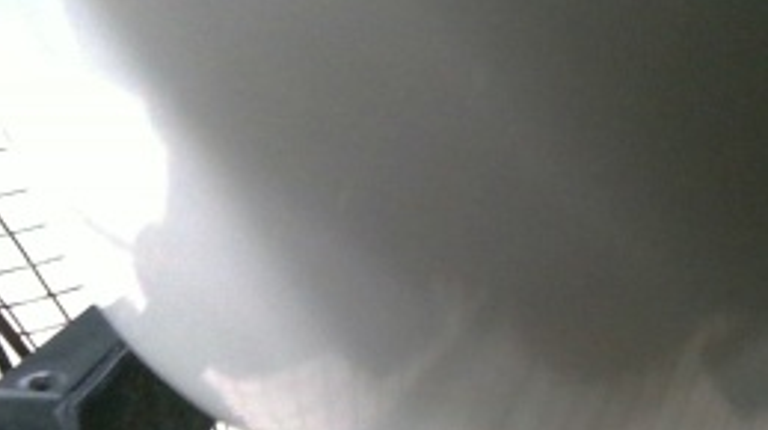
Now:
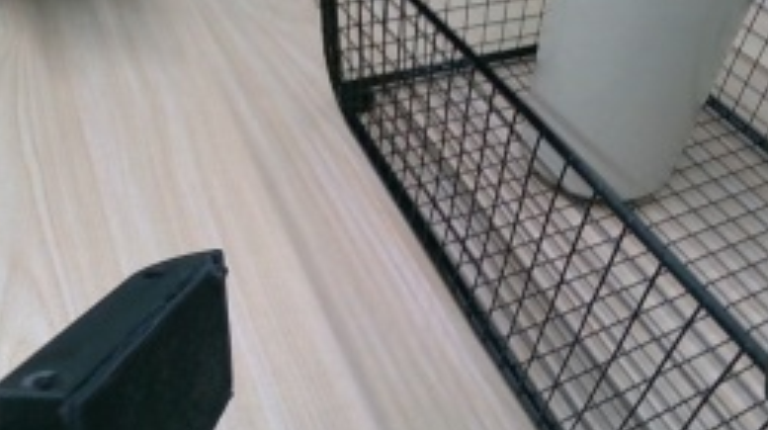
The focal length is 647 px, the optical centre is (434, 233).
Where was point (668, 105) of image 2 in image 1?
out of view
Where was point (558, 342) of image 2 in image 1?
out of view
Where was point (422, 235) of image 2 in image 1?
out of view
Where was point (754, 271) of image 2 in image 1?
out of view
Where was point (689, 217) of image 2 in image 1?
out of view
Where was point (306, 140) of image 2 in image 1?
out of view
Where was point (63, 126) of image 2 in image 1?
out of view
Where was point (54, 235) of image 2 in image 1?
out of view
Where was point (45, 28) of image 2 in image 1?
out of view
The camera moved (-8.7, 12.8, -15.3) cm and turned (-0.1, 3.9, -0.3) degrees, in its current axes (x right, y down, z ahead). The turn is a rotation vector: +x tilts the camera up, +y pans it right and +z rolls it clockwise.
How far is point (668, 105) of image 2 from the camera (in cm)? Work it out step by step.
Match in image 1: out of view, so can't triangulate
Estimated depth ≈ 26.8 cm
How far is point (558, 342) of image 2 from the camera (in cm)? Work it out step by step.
Match in image 1: out of view, so can't triangulate
Estimated depth ≈ 25.6 cm
